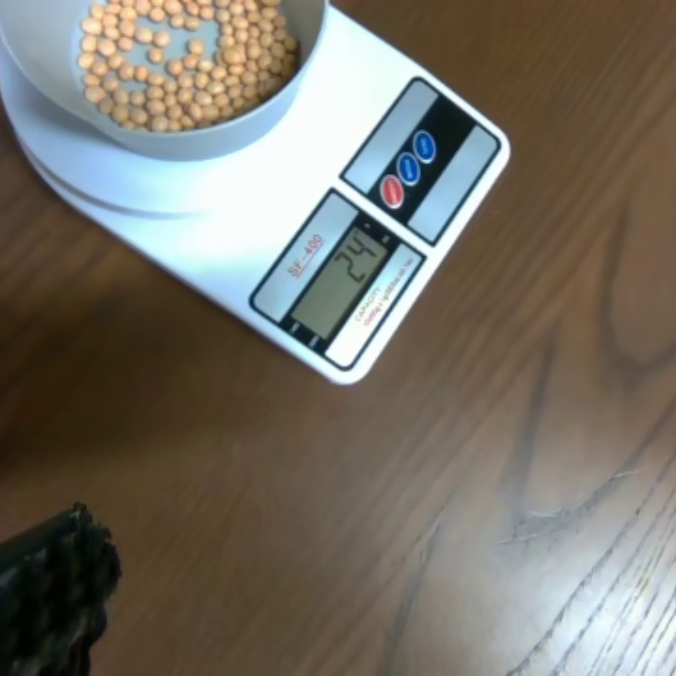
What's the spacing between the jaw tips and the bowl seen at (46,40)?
244 millimetres, roughly.
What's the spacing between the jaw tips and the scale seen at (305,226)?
206 millimetres, roughly.
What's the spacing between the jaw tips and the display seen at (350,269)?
198 millimetres, roughly.
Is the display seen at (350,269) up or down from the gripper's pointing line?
The gripper should go down.
